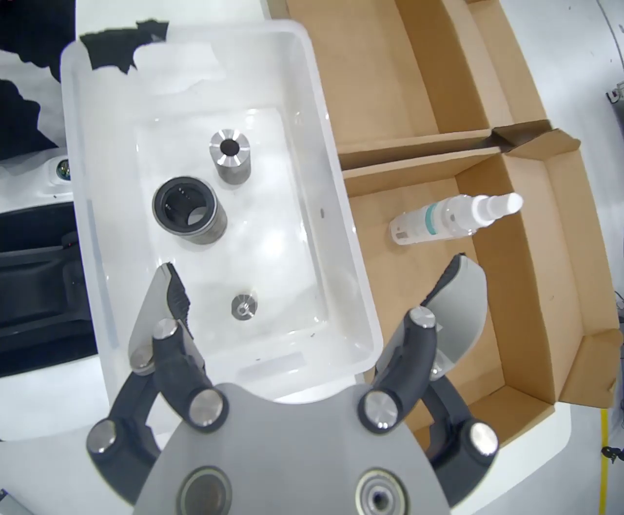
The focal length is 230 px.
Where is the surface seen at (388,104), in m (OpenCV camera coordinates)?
(0.116, -0.195, 0.310)

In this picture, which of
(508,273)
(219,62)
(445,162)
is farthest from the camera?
(508,273)

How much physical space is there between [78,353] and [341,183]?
599 mm

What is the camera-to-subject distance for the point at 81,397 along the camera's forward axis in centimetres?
41.1

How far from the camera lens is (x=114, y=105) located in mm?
224

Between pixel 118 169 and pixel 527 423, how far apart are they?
53.7cm

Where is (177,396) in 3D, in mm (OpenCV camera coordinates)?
(-36, 43, 65)

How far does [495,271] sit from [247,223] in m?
0.33

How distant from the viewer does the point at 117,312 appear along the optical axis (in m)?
0.17

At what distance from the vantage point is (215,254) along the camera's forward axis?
0.851 ft

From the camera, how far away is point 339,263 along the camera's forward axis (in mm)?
216

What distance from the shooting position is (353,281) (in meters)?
0.20

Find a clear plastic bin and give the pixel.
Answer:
(292, 230)

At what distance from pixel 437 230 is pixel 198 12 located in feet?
1.29

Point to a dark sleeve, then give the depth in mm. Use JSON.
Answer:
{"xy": [189, 209], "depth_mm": 249}

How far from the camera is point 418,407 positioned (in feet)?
0.93

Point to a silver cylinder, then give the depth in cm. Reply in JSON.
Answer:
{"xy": [230, 155], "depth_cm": 22.1}

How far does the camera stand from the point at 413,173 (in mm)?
260

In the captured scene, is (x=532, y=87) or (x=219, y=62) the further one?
(x=532, y=87)

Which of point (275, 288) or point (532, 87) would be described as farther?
point (532, 87)
